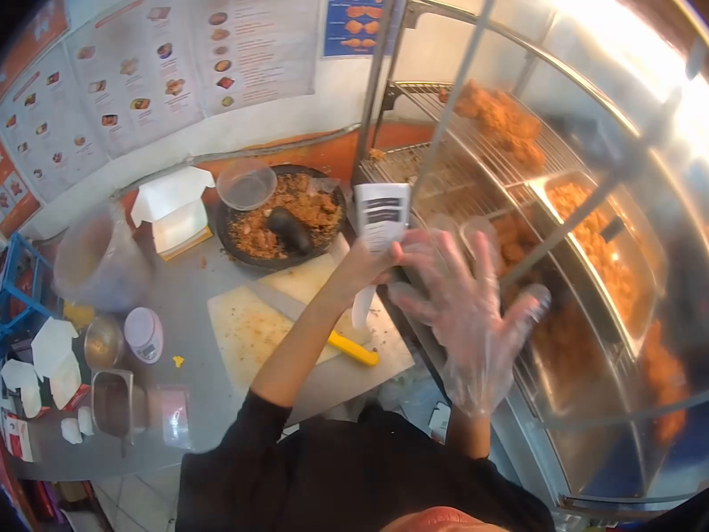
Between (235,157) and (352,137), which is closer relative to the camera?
(235,157)

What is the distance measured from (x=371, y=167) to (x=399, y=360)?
503mm

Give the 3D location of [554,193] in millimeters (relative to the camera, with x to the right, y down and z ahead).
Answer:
(363, -137, 386)

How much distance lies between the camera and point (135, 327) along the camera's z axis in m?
0.54

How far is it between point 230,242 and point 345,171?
19.30 inches

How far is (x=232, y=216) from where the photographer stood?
70.6 cm

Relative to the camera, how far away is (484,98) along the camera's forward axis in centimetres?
46.8

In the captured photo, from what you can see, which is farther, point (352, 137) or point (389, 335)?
point (352, 137)

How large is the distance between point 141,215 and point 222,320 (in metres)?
0.43

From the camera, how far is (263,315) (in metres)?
0.62

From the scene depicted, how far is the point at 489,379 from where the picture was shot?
268mm

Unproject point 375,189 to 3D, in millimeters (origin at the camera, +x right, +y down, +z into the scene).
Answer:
(24, -86, 300)

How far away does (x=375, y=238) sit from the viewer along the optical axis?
330 mm

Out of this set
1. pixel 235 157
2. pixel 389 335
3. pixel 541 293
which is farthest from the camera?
pixel 235 157

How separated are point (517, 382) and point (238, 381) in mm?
598

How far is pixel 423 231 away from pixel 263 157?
64.7 cm

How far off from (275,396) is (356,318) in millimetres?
168

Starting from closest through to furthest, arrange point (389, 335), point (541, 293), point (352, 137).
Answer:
point (541, 293) < point (389, 335) < point (352, 137)

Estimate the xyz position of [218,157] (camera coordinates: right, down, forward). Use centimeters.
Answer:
(-39.4, -31.8, 67.6)

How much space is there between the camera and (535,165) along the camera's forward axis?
0.42m

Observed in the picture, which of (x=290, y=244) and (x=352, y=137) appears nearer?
(x=290, y=244)

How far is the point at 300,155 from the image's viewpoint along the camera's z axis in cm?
81.9

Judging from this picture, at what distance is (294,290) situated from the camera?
64.7cm
